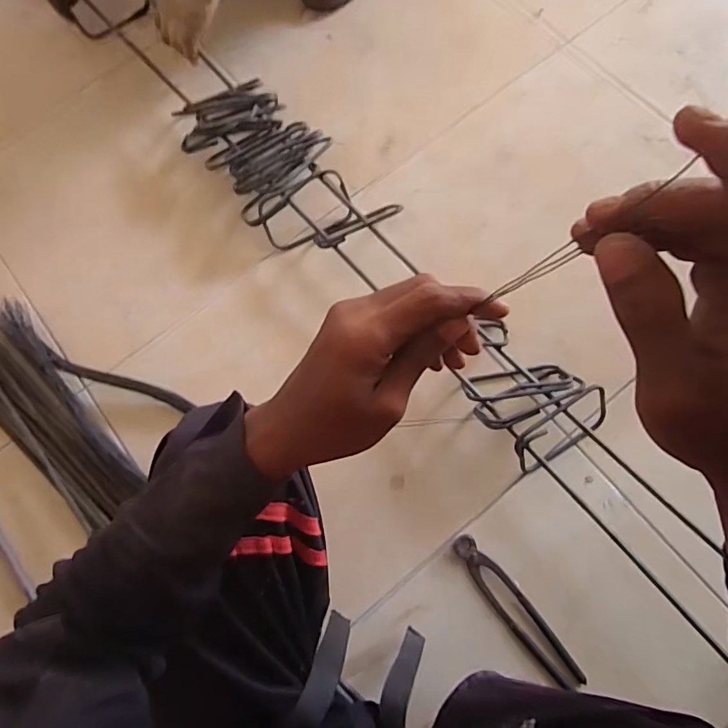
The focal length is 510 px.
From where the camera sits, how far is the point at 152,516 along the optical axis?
11.37 inches

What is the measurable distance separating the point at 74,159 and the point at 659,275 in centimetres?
101.0

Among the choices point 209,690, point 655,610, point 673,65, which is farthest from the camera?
point 673,65

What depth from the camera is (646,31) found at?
0.84 meters

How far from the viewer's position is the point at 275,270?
815mm

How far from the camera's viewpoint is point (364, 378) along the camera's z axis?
0.24 meters

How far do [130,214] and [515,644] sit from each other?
2.845 feet

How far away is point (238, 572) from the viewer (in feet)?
1.12

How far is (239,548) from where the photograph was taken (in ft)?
1.10

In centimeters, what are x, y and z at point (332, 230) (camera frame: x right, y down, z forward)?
(-5.0, -21.6, 81.7)

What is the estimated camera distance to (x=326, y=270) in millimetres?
803

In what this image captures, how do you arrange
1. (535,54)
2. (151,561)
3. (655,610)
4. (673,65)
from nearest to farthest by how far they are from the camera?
(151,561) → (655,610) → (673,65) → (535,54)

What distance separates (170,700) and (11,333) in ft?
2.09

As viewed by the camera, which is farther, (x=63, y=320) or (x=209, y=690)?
(x=63, y=320)

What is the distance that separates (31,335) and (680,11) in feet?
3.80

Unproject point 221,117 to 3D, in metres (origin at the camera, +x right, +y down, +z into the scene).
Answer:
(-0.233, -0.404, 0.829)

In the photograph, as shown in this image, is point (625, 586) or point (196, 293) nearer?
point (625, 586)

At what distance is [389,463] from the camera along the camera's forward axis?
0.71 m

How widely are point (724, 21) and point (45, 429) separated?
1226 mm

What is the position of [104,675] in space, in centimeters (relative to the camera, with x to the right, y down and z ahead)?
(-14.0, 16.8, 27.3)

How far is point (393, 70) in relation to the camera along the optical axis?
904 mm

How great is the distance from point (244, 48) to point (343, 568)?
89.8 centimetres

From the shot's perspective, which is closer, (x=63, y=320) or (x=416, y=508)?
(x=416, y=508)
